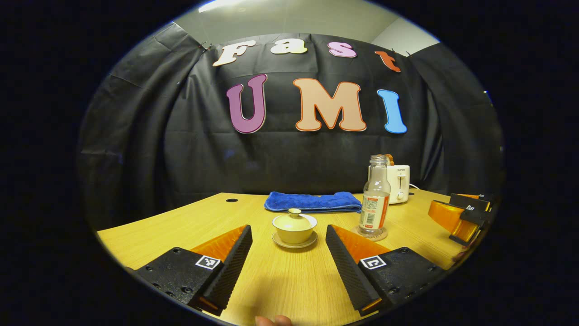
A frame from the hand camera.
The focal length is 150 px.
1. Need depth of the cream teacup seen at [295, 228] from the camera. Use cm. Tell me briefly.
Roughly 23.1 centimeters from the viewpoint.
2. the depth at the folded blue towel seen at [312, 201] (cm)? Tell me briefly.
About 45.7 centimeters from the camera.
3. I'm checking: the surface at [286, 195] further than 20 centimeters from the camera?
Yes.
4. Depth of the surface at [272, 153] from the viewer (cm)? Tell me briefly.
Its depth is about 67.1 centimeters.
5. So how far away from us is the round cork coaster seen at [374, 234] in this picture (cm)? Tell me briefly.
It's about 23.8 centimeters away.
